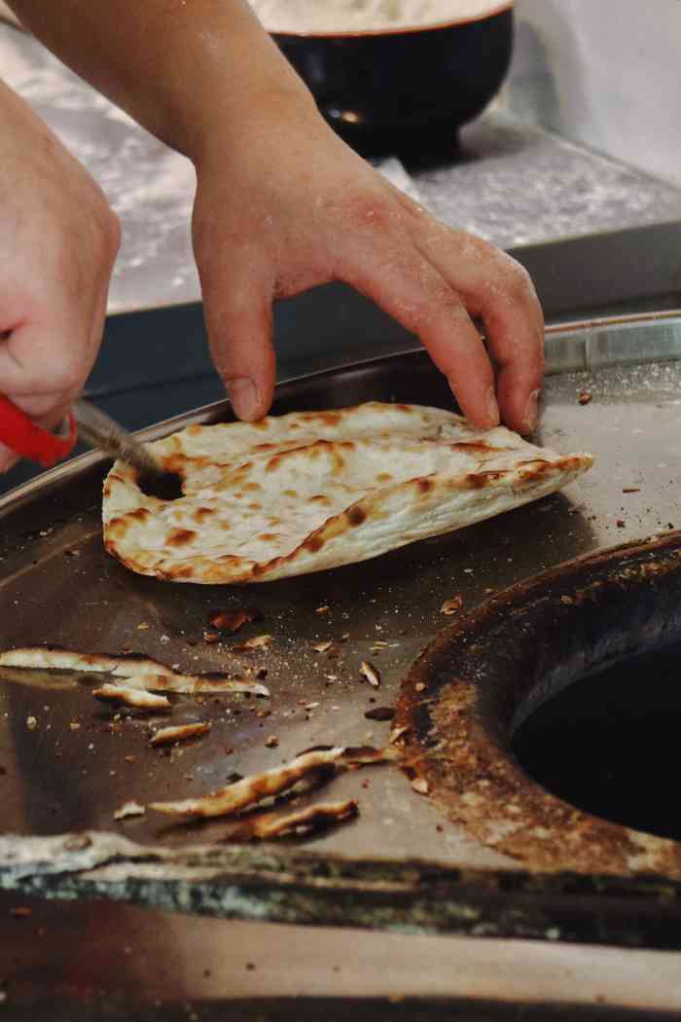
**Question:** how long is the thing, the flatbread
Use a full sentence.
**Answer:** The overall length of the flatbread works out to 0.220 m.

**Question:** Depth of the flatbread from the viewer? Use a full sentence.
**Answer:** From the lens, the flatbread is about 0.908 m away.

